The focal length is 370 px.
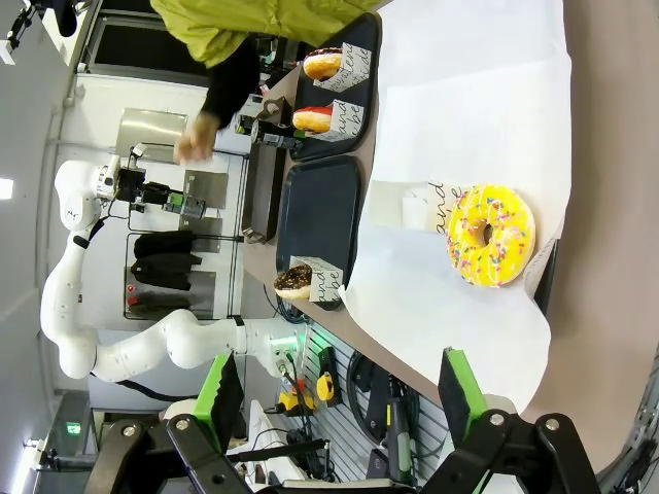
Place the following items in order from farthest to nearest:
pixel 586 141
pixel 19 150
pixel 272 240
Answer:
pixel 19 150 > pixel 272 240 > pixel 586 141

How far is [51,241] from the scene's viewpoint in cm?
302.8

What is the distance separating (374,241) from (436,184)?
155 mm

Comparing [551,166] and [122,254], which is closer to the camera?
[551,166]

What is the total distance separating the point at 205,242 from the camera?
12.226 feet

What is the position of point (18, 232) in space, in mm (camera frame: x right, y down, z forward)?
(-2596, -185, 2319)

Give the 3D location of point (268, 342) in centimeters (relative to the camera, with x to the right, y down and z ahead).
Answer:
(-18.5, 26.2, 108.4)

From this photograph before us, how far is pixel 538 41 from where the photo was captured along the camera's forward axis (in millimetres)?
270

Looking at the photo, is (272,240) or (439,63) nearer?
(439,63)

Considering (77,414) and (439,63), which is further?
(77,414)

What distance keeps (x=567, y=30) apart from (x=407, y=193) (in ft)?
0.85

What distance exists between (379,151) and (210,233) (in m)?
3.50

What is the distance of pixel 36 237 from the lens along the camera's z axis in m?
2.67

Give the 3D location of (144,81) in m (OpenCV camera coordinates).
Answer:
(-1.883, -1.752, 3.181)

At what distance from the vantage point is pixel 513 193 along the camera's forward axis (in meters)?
0.28

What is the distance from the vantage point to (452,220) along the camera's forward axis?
13.21 inches

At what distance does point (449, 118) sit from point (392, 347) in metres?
0.26

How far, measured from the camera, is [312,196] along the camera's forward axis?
744mm

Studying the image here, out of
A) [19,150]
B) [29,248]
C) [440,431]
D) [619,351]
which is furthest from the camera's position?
[29,248]

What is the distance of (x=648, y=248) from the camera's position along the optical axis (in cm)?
20.0

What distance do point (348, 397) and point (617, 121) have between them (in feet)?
2.56

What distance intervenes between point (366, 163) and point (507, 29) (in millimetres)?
305

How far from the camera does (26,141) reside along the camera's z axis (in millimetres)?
2240
